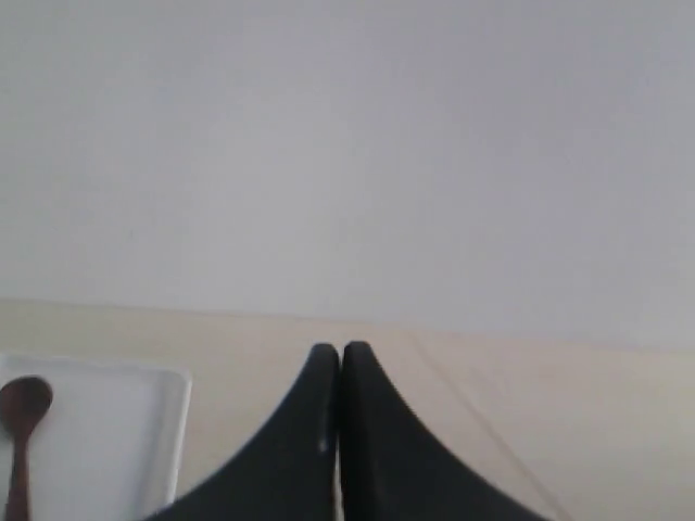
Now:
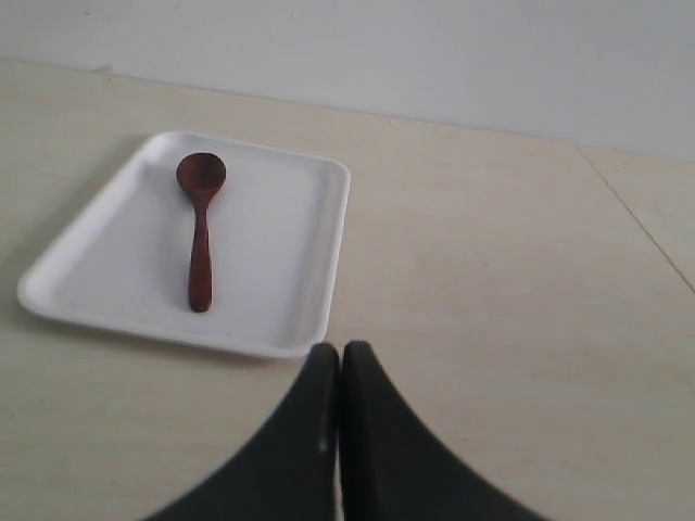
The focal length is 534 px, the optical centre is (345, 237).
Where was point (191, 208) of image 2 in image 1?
[8, 441]
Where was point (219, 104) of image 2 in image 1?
[53, 316]
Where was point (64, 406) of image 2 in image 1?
out of view
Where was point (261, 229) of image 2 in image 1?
[89, 456]
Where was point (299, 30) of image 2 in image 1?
[141, 244]
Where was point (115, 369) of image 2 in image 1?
out of view
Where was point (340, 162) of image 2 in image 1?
[181, 368]
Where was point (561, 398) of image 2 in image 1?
out of view
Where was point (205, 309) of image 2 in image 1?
out of view
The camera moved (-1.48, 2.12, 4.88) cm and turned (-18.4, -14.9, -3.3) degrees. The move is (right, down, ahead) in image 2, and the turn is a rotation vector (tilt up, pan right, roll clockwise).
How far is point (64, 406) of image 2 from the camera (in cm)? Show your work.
Same point in image 1: out of view, so can't triangulate
Estimated depth ≈ 28.9 cm
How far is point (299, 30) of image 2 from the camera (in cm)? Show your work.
Same point in image 1: (141, 244)
Lens distortion: small
Corrected for the turn = (141, 244) rotated by (18.4, 14.9, 3.3) degrees = (289, 63)
Disparity in y = 63 - 30 = 33 px
Pixels from centre = 63 - 237 = -174 px
Depth = (focal length × move down - pixels from centre × move ahead) / disparity = (534 × 2.12 - (-174) × 4.88) / 33 = (1132.08 - (-849.12)) / 33 = 1981.2 / 33 = 60.0 cm
